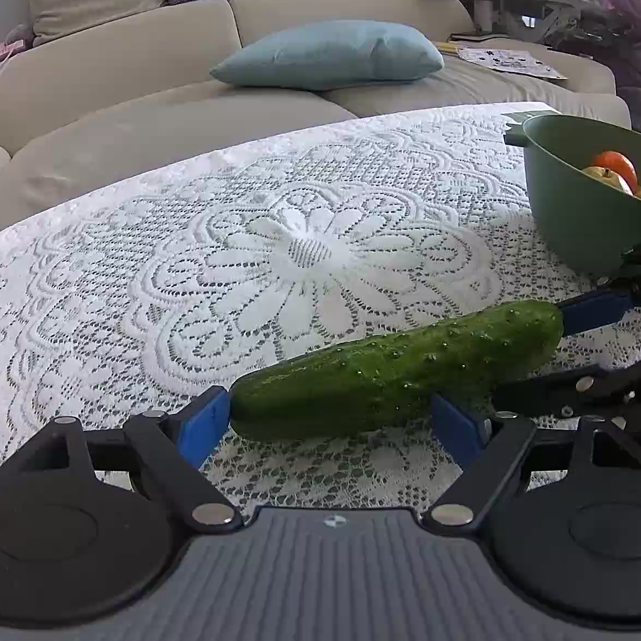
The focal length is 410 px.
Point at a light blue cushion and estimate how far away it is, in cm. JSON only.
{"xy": [327, 54], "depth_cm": 67.1}
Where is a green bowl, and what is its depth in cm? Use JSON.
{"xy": [587, 221], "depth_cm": 20.7}
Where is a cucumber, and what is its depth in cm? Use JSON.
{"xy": [348, 388], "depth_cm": 15.1}
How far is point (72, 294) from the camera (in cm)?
26.7
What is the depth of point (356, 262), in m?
0.27
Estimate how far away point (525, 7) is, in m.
1.24
